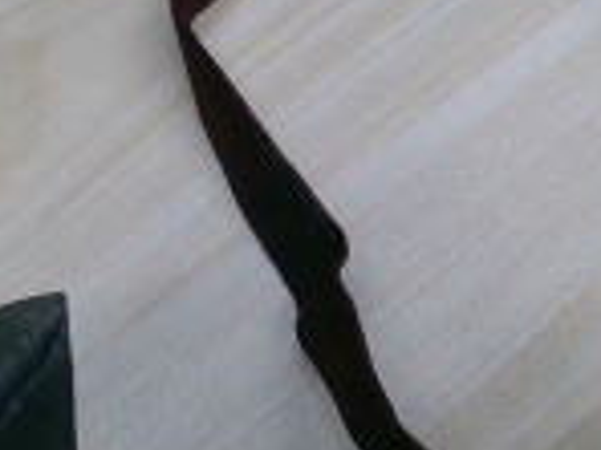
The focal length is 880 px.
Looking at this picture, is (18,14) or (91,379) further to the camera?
(18,14)

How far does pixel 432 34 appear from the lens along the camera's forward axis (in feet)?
0.576

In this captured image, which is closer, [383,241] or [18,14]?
[383,241]

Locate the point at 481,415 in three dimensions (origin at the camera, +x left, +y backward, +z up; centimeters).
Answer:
(-2.8, -13.7, -3.0)

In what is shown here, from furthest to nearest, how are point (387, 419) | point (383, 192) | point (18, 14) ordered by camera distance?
1. point (18, 14)
2. point (383, 192)
3. point (387, 419)

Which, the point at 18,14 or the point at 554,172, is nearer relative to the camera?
the point at 554,172

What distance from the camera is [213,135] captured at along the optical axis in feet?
0.540

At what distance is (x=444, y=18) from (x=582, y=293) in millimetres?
63

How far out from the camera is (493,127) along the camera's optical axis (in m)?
0.164

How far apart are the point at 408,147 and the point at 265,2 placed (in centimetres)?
4.5

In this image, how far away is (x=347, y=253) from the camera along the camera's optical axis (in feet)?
0.499

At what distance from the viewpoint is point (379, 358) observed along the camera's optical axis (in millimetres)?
143

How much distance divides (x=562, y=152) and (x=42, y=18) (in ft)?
0.346

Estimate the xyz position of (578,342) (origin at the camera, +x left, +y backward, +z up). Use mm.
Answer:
(-45, -143, -19)

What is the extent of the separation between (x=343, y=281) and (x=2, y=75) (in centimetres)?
8.1

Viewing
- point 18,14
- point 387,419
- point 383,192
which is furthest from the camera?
point 18,14

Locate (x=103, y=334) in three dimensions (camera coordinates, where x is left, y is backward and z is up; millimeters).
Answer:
(33, -147, -19)

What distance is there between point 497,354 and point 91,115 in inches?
3.43

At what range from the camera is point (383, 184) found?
0.159 metres

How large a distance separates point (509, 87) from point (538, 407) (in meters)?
0.062

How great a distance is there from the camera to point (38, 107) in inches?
6.71

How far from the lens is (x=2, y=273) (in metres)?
0.153

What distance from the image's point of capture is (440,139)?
6.43 inches
